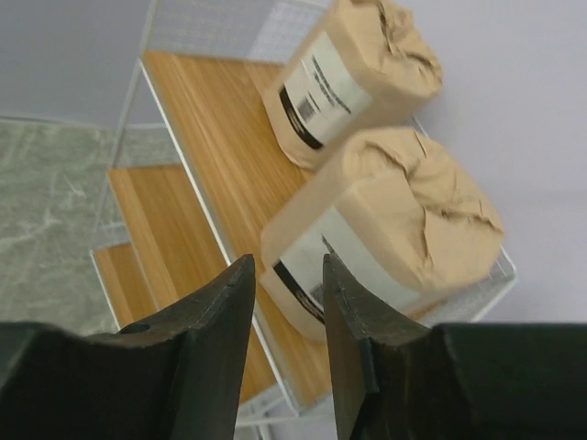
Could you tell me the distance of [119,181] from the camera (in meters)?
0.405

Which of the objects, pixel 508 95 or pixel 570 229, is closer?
pixel 570 229

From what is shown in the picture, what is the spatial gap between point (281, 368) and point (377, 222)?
118 mm

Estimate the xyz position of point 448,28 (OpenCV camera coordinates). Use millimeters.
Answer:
(142, -182, 343)

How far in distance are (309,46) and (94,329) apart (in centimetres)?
51.3

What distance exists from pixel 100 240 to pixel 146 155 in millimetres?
205

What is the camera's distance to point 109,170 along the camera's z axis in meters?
0.405

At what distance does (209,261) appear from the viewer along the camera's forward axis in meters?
0.414

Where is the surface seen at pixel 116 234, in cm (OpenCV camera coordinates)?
(-31.9, 2.8, 62.3)

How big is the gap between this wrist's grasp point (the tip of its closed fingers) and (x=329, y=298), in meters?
0.041

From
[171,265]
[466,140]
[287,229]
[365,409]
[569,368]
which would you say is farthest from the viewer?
[171,265]

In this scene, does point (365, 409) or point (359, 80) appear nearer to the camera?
point (365, 409)

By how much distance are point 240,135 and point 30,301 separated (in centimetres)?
44.4

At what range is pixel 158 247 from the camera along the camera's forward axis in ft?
1.283

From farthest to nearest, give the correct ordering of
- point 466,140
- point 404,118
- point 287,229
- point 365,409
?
point 466,140 → point 404,118 → point 287,229 → point 365,409

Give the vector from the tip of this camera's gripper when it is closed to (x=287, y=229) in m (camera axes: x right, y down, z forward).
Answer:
(-0.003, -0.011, 0.073)

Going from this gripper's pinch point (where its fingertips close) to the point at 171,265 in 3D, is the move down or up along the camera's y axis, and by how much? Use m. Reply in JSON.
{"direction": "down", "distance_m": 0.033}

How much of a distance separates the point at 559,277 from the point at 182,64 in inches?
14.07

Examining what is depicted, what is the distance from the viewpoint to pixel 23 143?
61.1 cm

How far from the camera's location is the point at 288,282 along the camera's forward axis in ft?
0.727

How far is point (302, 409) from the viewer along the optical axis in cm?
22.0

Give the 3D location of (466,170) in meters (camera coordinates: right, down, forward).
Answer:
(0.157, -0.046, 0.340)

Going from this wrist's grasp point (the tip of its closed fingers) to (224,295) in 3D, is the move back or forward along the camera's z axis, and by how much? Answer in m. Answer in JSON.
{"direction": "back", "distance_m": 0.052}

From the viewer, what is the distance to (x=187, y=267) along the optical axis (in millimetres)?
397

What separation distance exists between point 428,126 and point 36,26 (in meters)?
0.542

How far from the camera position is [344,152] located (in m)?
0.186

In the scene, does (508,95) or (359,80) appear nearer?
(359,80)
